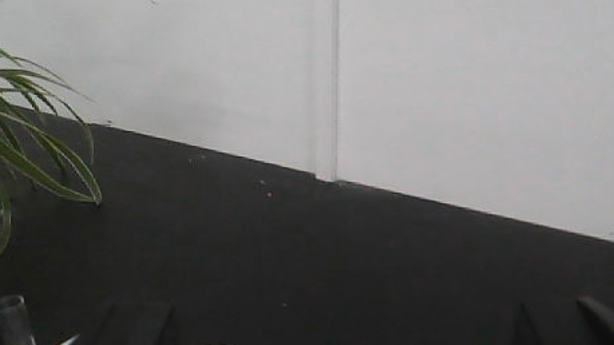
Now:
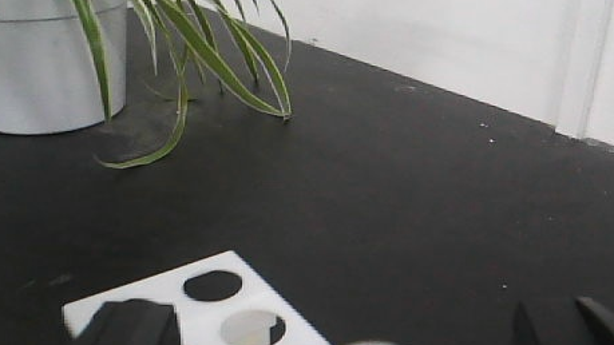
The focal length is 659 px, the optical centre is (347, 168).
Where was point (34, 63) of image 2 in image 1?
out of view
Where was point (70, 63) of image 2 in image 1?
out of view
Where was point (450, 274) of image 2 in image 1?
[248, 305]
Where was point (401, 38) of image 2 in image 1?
[186, 116]
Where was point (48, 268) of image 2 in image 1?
out of view
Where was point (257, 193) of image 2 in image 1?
[89, 273]
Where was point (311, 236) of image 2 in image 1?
[140, 298]
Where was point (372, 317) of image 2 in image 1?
out of view
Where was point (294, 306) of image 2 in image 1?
out of view
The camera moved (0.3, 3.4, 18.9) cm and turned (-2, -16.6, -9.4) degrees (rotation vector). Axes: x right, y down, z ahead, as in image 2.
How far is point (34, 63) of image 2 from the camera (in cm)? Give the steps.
Same point in image 1: out of view, so can't triangulate
Depth by eye ≈ 57.3 cm
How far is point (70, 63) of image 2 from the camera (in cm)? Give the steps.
Same point in image 1: out of view, so can't triangulate
Depth by eye ≈ 59.0 cm
